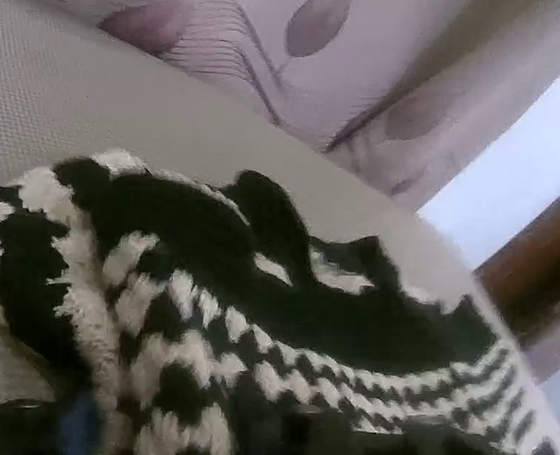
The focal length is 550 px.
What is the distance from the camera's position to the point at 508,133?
783 millimetres

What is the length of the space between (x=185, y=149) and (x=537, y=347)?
4.658 ft

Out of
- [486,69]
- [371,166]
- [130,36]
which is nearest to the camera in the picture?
[130,36]

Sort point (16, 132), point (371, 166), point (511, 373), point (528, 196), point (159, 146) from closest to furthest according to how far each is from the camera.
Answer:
point (16, 132) → point (159, 146) → point (511, 373) → point (371, 166) → point (528, 196)

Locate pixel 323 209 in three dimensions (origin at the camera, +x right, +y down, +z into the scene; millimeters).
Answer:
(35, -14, 436)

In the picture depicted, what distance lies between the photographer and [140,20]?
1.222 ft

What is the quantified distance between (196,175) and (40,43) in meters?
0.11

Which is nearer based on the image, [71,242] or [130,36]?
[71,242]

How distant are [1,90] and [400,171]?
1.748ft

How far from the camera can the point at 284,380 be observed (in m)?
0.19

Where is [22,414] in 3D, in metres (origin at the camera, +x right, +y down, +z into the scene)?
(-0.046, 0.034, 0.088)

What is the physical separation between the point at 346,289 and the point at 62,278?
0.19 metres

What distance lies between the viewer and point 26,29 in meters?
0.27

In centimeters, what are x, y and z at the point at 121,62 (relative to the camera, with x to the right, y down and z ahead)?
(-9.8, -10.6, 33.0)

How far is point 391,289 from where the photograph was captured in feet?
1.21

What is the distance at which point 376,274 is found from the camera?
0.38m

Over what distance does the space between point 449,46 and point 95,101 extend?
0.40m

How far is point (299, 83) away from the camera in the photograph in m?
0.52

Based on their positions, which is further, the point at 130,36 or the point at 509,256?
the point at 509,256

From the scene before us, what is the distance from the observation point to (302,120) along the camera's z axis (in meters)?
0.56

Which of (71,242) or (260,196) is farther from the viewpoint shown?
(260,196)

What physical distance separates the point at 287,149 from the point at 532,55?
31.1 centimetres

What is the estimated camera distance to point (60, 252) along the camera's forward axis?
0.16 m
